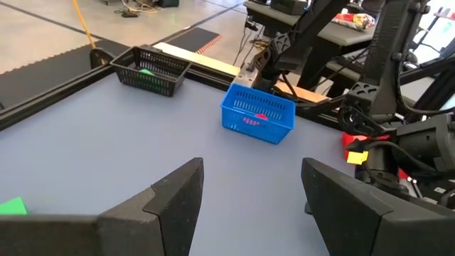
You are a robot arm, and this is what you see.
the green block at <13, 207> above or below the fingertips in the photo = below
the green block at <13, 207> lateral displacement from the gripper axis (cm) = left by 24.8
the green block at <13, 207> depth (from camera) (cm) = 25.0
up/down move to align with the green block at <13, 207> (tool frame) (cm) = down by 10.9
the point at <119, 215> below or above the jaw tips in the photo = below
